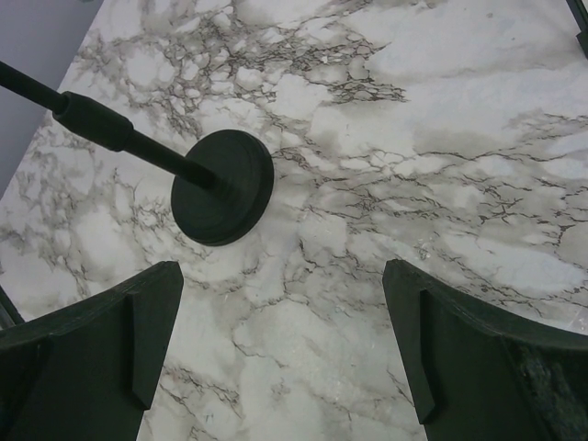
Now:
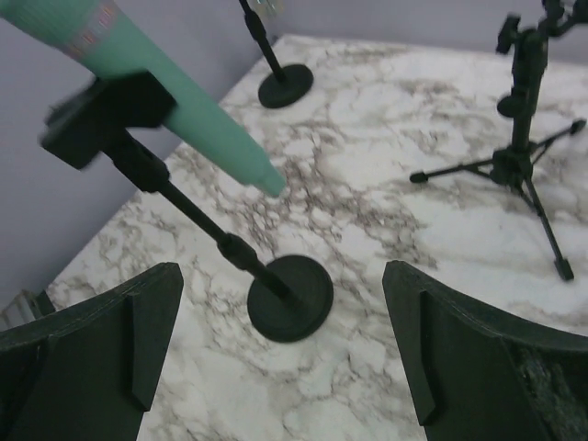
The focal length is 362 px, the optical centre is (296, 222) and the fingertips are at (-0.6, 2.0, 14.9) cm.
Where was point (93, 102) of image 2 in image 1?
out of view
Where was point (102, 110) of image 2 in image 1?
out of view
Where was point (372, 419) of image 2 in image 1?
[338, 315]
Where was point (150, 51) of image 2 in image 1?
out of view
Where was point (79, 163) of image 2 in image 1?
out of view
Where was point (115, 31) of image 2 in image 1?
out of view
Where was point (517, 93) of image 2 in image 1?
out of view
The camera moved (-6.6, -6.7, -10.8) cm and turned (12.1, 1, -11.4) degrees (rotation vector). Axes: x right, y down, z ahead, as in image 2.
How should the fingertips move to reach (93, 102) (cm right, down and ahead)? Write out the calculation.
Match in image 1: out of view, so can't triangulate
Estimated depth ≈ 19.7 cm
Right of the camera ≈ -11.2 cm
Down from the camera ≈ -6.6 cm
From the fingertips = (right, down, depth) − fingertips = (-11.2, -6.6, 19.7) − (-0.6, 2.0, 14.9) = (-10.6, -8.6, 4.8) cm
Would the fingertips close on that exact spot? no
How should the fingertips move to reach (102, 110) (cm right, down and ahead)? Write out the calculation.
Match in image 1: out of view, so can't triangulate
Estimated depth ≈ 20.1 cm
Right of the camera ≈ -10.9 cm
Down from the camera ≈ -6.3 cm
From the fingertips = (right, down, depth) − fingertips = (-10.9, -6.3, 20.1) − (-0.6, 2.0, 14.9) = (-10.3, -8.3, 5.2) cm
Would the fingertips close on that exact spot? no
